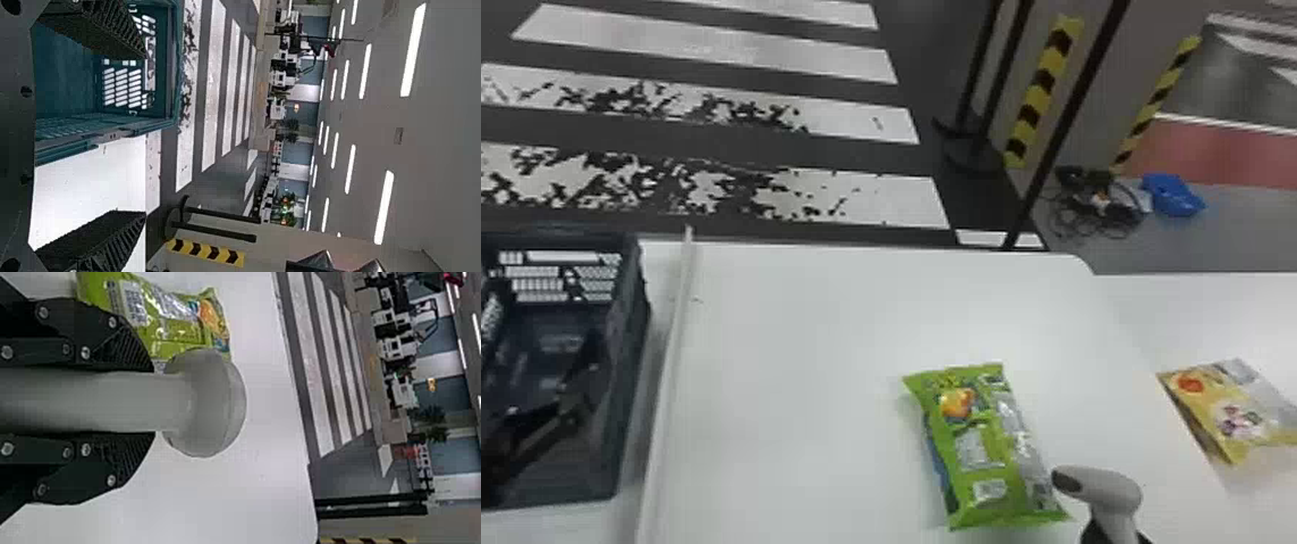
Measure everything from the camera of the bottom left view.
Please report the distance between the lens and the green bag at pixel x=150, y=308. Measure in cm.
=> 30.9cm
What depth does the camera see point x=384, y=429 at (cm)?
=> 635.7cm
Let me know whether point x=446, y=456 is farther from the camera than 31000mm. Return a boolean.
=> False
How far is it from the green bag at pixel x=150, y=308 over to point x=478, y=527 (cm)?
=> 262.1cm
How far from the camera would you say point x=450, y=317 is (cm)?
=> 1219.5cm
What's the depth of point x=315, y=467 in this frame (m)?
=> 3.053m
